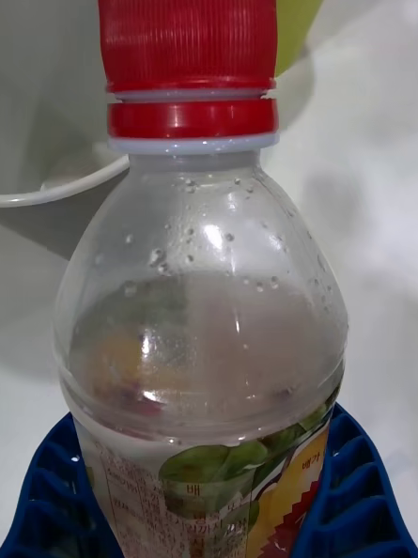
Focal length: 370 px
The camera depth at point (410,352) is 403 millimetres.
Of point (348,229) and point (83,60), the lower depth value goes to point (83,60).
From where the picture was taken, point (403,164) is about 453 millimetres away.
Measured from the camera, point (362,136) is 459 millimetres away.
Point (47,282) and point (403,164) are 444 millimetres apart.
Point (47,282) sits 400 millimetres from the camera.
The z-distance from the camera to point (406,82) is 481 millimetres.
